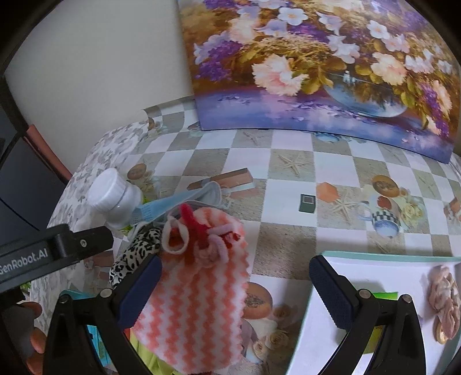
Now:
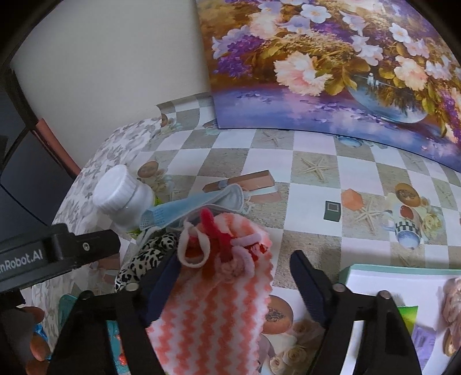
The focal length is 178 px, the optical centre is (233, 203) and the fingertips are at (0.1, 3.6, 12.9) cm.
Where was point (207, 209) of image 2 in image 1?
[186, 204]
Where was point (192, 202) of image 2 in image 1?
[176, 199]
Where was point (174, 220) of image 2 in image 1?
[160, 215]
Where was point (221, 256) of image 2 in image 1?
[199, 243]
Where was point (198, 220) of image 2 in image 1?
[180, 214]
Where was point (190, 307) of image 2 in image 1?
[176, 293]
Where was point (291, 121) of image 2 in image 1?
[269, 121]
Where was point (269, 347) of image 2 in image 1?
[252, 332]
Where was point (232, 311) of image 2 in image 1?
[214, 296]
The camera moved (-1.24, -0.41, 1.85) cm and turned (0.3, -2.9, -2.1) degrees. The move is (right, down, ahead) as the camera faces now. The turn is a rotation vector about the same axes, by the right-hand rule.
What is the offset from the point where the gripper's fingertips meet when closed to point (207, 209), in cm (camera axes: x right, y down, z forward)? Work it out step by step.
Match in image 1: (186, 204)
Lens distortion: small
With the camera's turn undone = (186, 204) rotated by (-0.3, 2.9, 2.1) degrees = (195, 203)
Parallax in x = 195 − 207 = -12 px
Pixels from centre = 195 − 233 = -38 px
Depth = (focal length × move right − pixels from centre × move ahead) / parallax = (178 × (-1.24) − (-38) × 1.85) / (-12) = (-220.72 − (-70.3)) / (-12) = -150.42 / (-12) = 12.5 cm
Right of the camera = (x − centre x) × depth / focal length = (207 − 233) × 12.5 / 178 = -1.8 cm
Down from the camera = (y − centre y) × depth / focal length = (209 − 203) × 12.5 / 178 = 0.4 cm
Offset = (right, down, depth) − fingertips = (-1.8, 0.4, 12.5) − (0.1, 3.6, 12.9) = (-1.9, -3.2, -0.4) cm
Between the fingers? no
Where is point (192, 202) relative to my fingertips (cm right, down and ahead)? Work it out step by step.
Match in image 1: (176, 199)
Lens distortion: small
With the camera's turn undone = (176, 199) rotated by (-0.3, 2.9, 2.1) degrees = (186, 198)
Parallax in x = 186 − 192 = -6 px, too small to triangulate
Estimated depth ≈ 15.7 cm
Right of the camera = (x − centre x) × depth / focal length = (192 − 233) × 15.7 / 178 = -3.6 cm
Down from the camera = (y − centre y) × depth / focal length = (202 − 203) × 15.7 / 178 = -0.1 cm
Offset = (right, down, depth) − fingertips = (-3.6, -0.1, 15.7) − (0.1, 3.6, 12.9) = (-3.7, -3.7, 2.8) cm
Between the fingers? no
